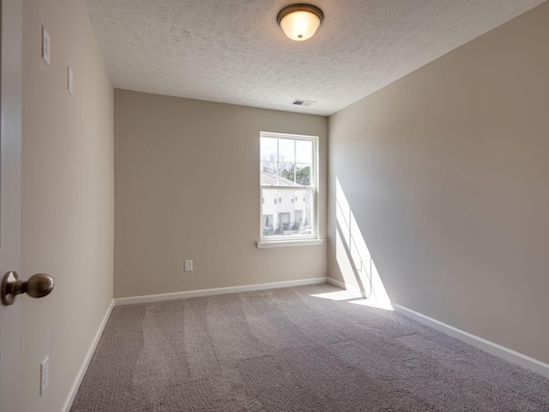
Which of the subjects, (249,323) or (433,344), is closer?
(433,344)

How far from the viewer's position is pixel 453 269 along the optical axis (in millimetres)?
2566

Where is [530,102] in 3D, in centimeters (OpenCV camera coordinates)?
(175, -71, 204)

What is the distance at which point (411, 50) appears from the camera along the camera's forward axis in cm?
256

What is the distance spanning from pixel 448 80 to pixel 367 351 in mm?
2363

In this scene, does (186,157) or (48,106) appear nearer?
(48,106)

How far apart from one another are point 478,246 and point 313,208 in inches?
91.1

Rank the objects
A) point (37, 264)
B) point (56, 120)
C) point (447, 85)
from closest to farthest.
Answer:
point (37, 264) → point (56, 120) → point (447, 85)

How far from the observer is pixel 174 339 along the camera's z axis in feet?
8.52

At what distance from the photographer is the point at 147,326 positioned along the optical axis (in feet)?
9.40

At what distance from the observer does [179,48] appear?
2599mm

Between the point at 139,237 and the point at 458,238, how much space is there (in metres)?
3.26

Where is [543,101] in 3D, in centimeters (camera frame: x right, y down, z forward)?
(178, -69, 197)

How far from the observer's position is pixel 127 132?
3506 mm

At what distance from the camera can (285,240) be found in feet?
13.8

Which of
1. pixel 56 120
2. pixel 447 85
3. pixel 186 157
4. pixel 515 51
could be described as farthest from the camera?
pixel 186 157

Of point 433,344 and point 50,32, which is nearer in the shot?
point 50,32

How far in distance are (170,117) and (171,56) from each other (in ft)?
3.39

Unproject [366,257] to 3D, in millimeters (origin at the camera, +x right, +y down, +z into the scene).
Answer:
(1093, 609, 3608)

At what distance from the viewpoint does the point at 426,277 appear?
9.24 ft

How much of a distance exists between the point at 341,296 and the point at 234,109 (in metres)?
2.72

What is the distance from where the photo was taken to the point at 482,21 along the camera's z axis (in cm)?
216

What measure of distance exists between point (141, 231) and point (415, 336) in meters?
3.02
